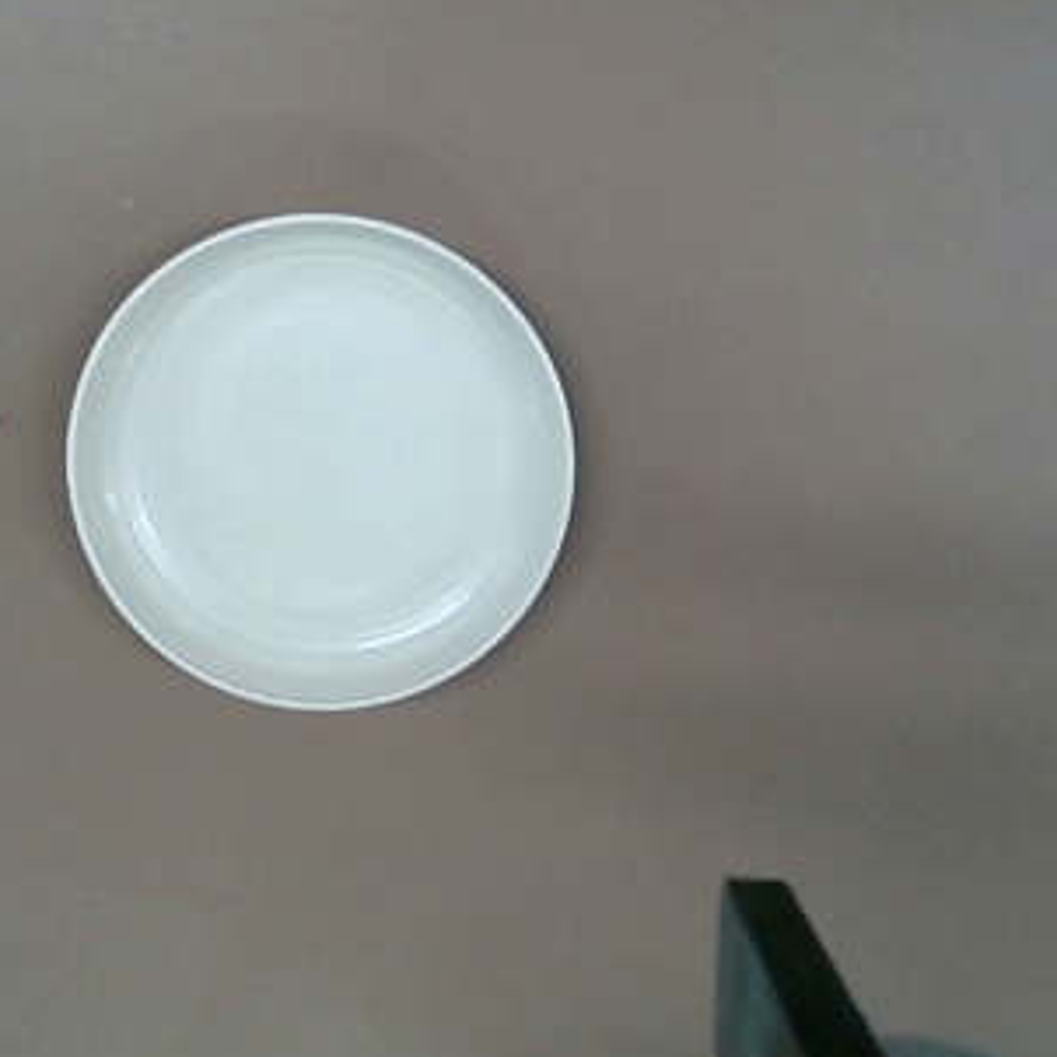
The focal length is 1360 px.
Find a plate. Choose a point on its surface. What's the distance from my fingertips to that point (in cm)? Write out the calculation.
Where the fingertips would meet: pixel (333, 908), depth: about 16.4 cm
Plate: pixel (323, 446), depth: about 55.0 cm
Ahead = object depth - fingertip depth = 55.0 - 16.4 = 38.6 cm
Right of the fingertips: about -2.9 cm
Down from the fingertips: about -4.7 cm
Straight-line distance = sqrt(ahead^2 + right^2 + down^2) = sqrt(38.6^2 + (-2.9)^2 + (-4.7)^2) = 39.0 cm
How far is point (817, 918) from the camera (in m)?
0.58
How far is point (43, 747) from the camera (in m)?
0.58
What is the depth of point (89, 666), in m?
0.57
